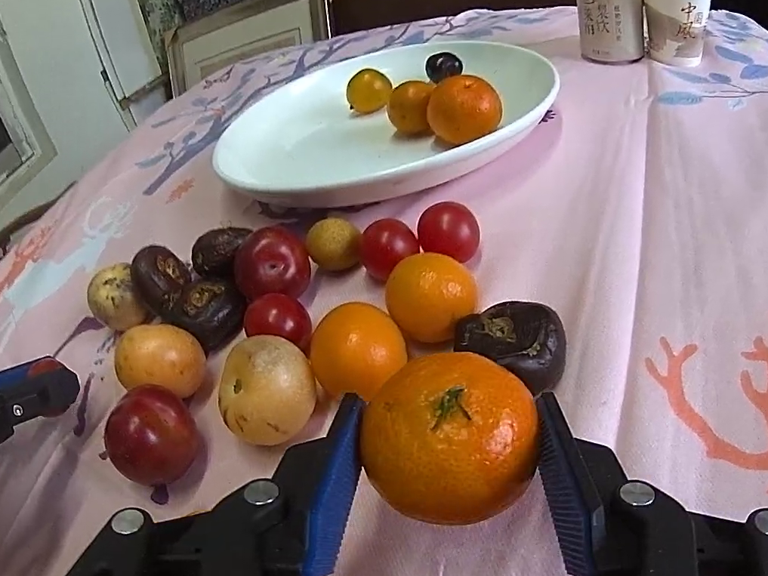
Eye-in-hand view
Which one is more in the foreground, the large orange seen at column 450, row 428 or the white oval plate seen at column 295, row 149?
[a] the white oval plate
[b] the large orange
[b] the large orange
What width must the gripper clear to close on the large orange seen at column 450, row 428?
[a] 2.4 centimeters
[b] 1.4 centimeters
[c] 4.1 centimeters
[c] 4.1 centimeters
